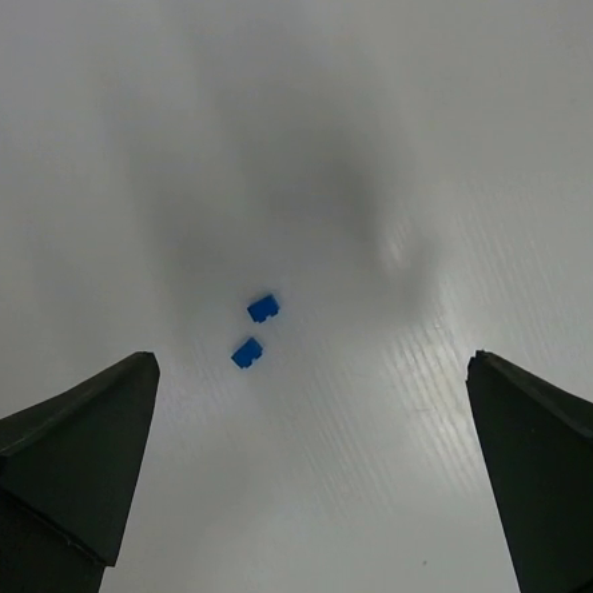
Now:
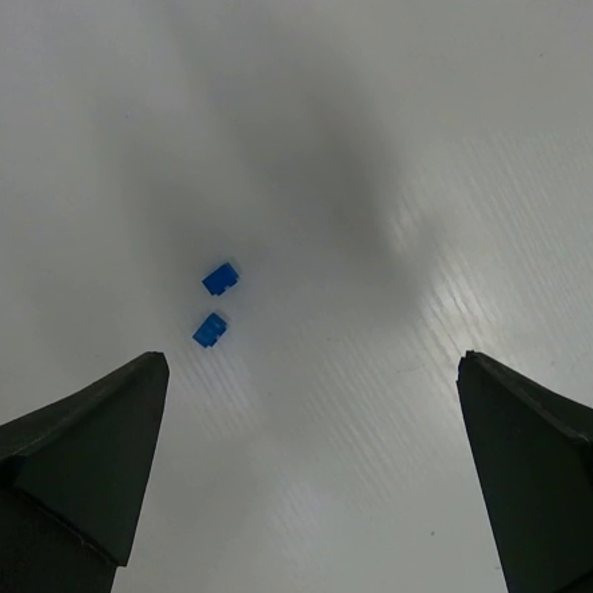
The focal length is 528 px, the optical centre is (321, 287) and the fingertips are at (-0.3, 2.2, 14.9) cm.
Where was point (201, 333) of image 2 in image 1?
[239, 355]
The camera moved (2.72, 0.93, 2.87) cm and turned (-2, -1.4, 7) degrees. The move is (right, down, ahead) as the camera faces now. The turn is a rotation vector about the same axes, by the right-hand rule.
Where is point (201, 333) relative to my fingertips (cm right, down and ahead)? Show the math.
Same point in image 1: (239, 355)
Lens distortion: small
Without the rotation = (239, 355) rotated by (2, 1.4, -7) degrees = (260, 345)
Shift in x = 260 - 201 = 59 px
Pixels from centre = 260 - 321 = -61 px
Depth = (focal length * move right - pixels from centre * move ahead) / shift = (528 * 2.72 - (-61) * 2.87) / 59 = (1436.16 - (-175.07)) / 59 = 1611.23 / 59 = 27.3 cm
Right of the camera = (x - centre x) * depth / focal length = (201 - 321) * 27.3 / 528 = -6.2 cm
Down from the camera = (y - centre y) * depth / focal length = (333 - 287) * 27.3 / 528 = 2.4 cm
Offset = (right, down, depth) - fingertips = (-6.2, 2.4, 27.3) - (-0.3, 2.2, 14.9) = (-5.9, 0.2, 12.4) cm
Would closing now pinch that exact spot? no
